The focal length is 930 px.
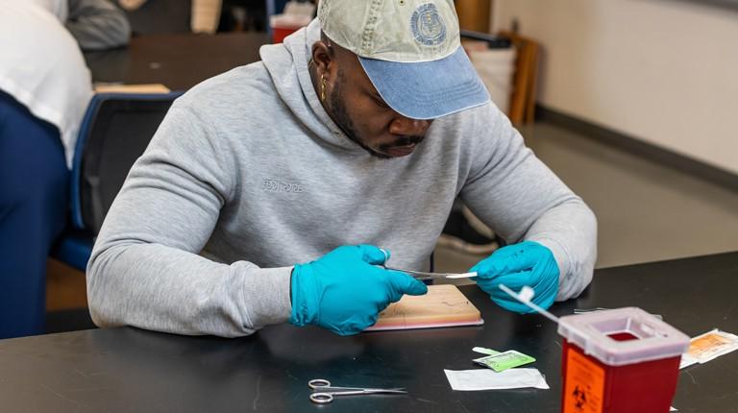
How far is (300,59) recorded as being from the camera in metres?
1.49

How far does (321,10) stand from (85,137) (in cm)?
96

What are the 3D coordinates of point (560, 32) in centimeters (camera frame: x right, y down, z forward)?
(106, -97, 514)

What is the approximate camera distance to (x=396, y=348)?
4.12ft

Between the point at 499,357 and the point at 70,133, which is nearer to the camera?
the point at 499,357

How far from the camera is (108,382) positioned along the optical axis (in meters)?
1.15

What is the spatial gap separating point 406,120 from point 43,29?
1.23 m

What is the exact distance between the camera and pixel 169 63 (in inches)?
124

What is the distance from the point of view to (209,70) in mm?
3033

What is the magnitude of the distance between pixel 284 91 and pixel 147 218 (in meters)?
0.31

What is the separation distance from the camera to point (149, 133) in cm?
212

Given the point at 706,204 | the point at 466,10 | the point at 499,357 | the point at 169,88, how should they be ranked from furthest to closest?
the point at 466,10 → the point at 706,204 → the point at 169,88 → the point at 499,357

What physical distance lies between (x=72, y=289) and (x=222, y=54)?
97cm

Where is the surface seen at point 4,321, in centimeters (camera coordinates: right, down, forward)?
(-87, 27, 221)

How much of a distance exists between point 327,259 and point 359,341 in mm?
121

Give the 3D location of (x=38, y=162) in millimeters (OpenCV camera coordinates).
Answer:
(-785, -104, 2205)

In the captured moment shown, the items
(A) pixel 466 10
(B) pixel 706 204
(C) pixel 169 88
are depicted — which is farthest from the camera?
(A) pixel 466 10

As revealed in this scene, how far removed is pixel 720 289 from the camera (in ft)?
4.85

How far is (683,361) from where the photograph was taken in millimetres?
1231

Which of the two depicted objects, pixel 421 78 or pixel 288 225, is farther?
pixel 288 225

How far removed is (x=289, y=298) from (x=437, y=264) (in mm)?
2216

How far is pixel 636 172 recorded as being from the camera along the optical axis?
173 inches

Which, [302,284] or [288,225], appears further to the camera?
[288,225]
